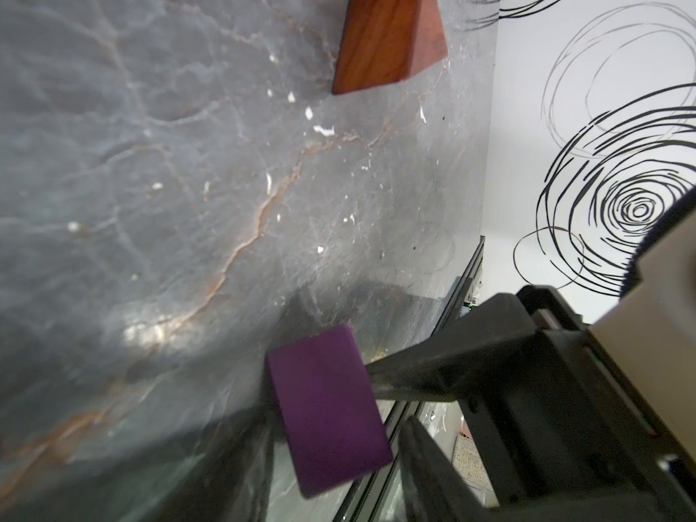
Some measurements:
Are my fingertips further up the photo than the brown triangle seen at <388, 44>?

No

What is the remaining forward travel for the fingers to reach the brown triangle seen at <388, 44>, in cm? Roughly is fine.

Roughly 6 cm

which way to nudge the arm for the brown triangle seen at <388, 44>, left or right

Right

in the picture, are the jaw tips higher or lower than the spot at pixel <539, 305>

Lower

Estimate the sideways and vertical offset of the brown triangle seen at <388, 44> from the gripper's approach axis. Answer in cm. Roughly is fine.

Right by 2 cm, up by 11 cm

